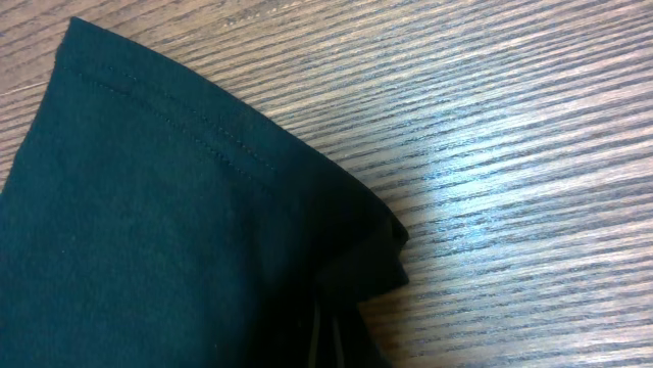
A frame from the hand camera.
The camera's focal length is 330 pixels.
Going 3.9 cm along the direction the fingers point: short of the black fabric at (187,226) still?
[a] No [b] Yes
a
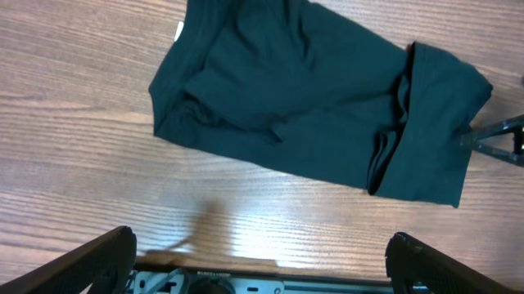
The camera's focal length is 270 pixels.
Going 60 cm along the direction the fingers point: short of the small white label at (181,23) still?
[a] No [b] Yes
a
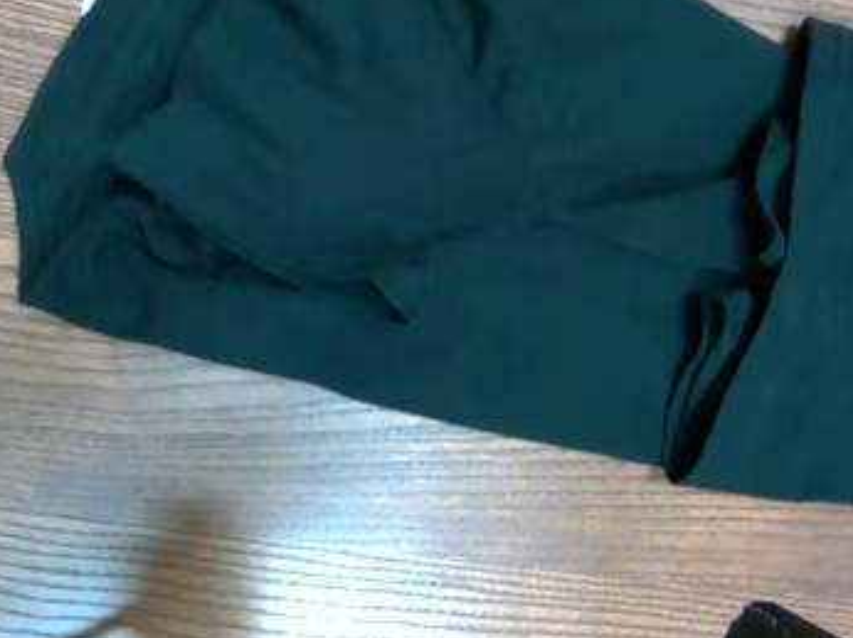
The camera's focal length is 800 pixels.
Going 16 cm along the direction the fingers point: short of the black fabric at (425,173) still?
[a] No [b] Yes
b
